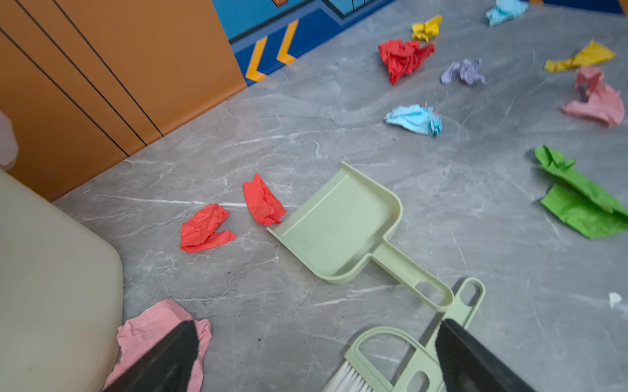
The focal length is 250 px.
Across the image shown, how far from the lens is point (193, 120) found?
1.623 ft

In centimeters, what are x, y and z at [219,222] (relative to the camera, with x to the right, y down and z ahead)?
(-12.0, 3.2, 32.2)

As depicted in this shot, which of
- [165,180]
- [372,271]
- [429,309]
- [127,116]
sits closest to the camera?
[429,309]

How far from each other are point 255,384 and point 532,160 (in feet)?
1.22

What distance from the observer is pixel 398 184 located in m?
0.31

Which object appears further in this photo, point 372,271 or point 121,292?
point 121,292

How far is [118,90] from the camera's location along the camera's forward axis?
43.7 cm

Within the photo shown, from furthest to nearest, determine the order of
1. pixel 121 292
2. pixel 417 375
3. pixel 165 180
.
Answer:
pixel 165 180 → pixel 121 292 → pixel 417 375

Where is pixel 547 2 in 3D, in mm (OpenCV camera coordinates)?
(514, -398, 534)

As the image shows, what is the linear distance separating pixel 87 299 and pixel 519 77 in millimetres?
608

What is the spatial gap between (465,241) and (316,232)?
0.16m

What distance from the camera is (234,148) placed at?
419 millimetres

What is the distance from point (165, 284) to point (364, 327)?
0.23 meters

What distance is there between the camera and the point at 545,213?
25.3cm

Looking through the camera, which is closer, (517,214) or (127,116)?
(517,214)

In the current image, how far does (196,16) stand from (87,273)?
41.5 cm

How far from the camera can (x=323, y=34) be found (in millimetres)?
604

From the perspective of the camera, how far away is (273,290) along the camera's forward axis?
0.27 meters

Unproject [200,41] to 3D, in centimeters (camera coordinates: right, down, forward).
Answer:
(-21.1, -27.0, 46.7)

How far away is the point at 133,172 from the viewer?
43.9cm

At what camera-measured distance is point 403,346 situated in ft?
0.71

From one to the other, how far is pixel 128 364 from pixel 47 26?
0.44 meters

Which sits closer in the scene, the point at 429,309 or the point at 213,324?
the point at 429,309
